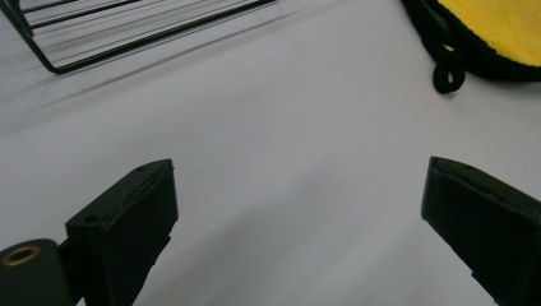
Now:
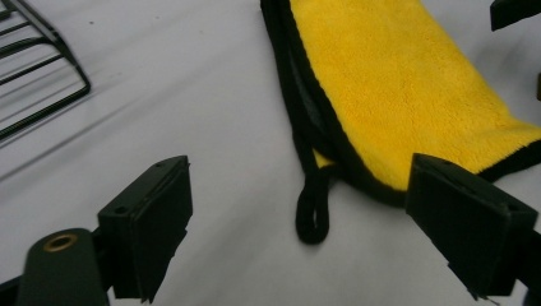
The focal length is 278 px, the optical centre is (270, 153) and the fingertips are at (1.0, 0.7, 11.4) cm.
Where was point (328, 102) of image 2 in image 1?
[454, 16]
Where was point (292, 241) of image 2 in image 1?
[428, 91]
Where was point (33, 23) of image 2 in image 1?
out of view
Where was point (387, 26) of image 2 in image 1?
out of view
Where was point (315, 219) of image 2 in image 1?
[450, 79]
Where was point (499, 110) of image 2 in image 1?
out of view
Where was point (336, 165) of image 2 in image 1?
[469, 50]
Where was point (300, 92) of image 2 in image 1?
[429, 11]
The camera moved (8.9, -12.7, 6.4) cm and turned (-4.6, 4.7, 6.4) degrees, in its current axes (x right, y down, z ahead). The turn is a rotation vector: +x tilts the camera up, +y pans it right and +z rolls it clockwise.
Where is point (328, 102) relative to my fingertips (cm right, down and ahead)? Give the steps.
In image 1: (454, 16)
Lens distortion: small
With the camera's turn undone = (454, 16) rotated by (4.6, -4.7, -6.4) degrees = (413, -24)
Disparity in y = -24 - 102 = -126 px
Pixels from centre = -24 - 153 = -177 px
Depth = (focal length * move down - pixels from centre * move ahead) / disparity = (278 * (-12.7) - (-177) * 6.4) / (-126) = (-3530.6 - (-1132.8)) / (-126) = -2397.8 / (-126) = 19.0 cm
Right of the camera = (x - centre x) * depth / focal length = (328 - 270) * 19.0 / 278 = 4.0 cm
Down from the camera = (y - centre y) * depth / focal length = (102 - 153) * 19.0 / 278 = -3.5 cm
From the fingertips = (right, down, depth) - fingertips = (4.0, -3.5, 19.0) - (1.0, 0.7, 11.4) = (3.0, -4.2, 7.6) cm
If I closed now, would that point be between the fingertips? no
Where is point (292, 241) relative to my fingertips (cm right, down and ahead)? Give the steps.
In image 1: (428, 91)
Lens distortion: small
With the camera's turn undone = (428, 91) rotated by (4.6, -4.7, -6.4) degrees = (394, 54)
Disparity in y = 54 - 241 = -187 px
Pixels from centre = 54 - 153 = -99 px
Depth = (focal length * move down - pixels from centre * move ahead) / disparity = (278 * (-12.7) - (-99) * 6.4) / (-187) = (-3530.6 - (-633.6)) / (-187) = -2897 / (-187) = 15.5 cm
Right of the camera = (x - centre x) * depth / focal length = (292 - 270) * 15.5 / 278 = 1.2 cm
Down from the camera = (y - centre y) * depth / focal length = (241 - 153) * 15.5 / 278 = 4.9 cm
From the fingertips = (right, down, depth) - fingertips = (1.2, 4.9, 15.5) - (1.0, 0.7, 11.4) = (0.2, 4.2, 4.1) cm
If I closed now, would that point be between the fingertips? no
